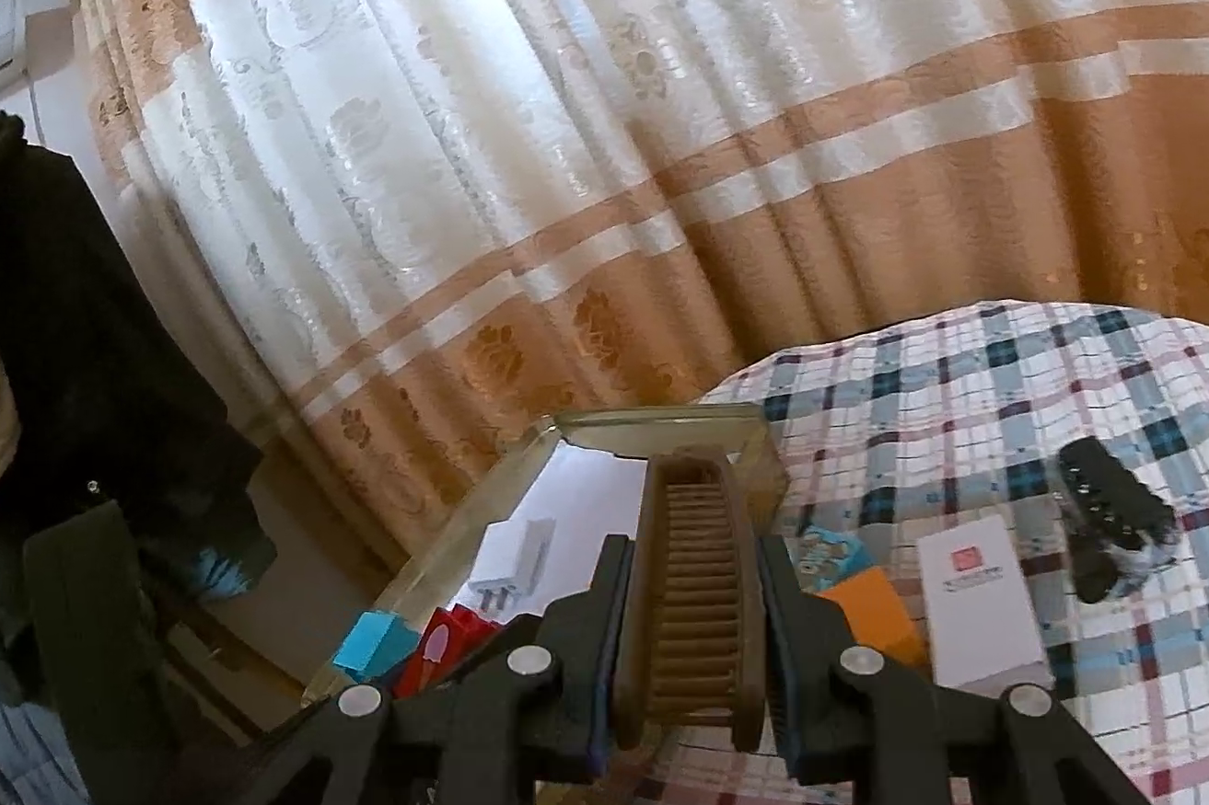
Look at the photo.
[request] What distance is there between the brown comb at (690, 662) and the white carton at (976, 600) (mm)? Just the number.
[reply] 150
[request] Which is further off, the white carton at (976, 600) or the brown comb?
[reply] white carton
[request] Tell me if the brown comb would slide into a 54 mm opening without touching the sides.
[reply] Yes
